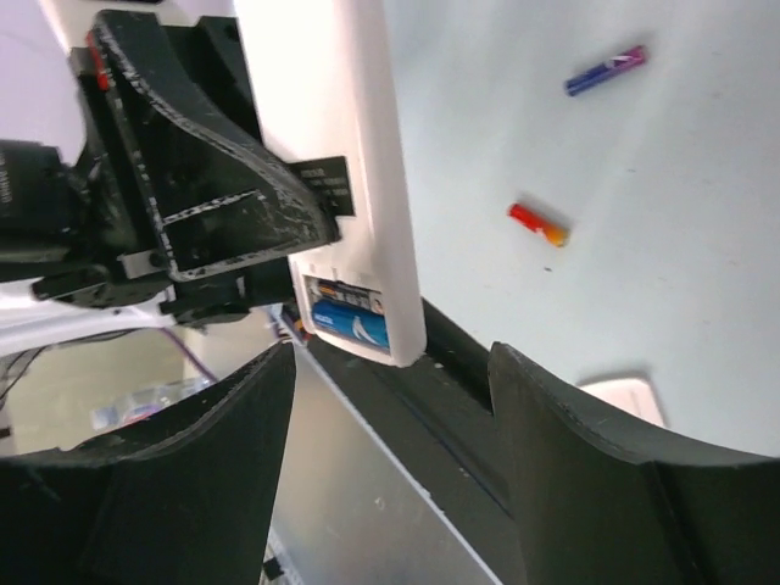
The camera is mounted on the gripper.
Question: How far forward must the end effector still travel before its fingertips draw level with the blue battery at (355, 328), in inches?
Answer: Roughly 0.3 in.

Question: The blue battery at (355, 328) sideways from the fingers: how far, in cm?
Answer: Best guess: 1.2 cm left.

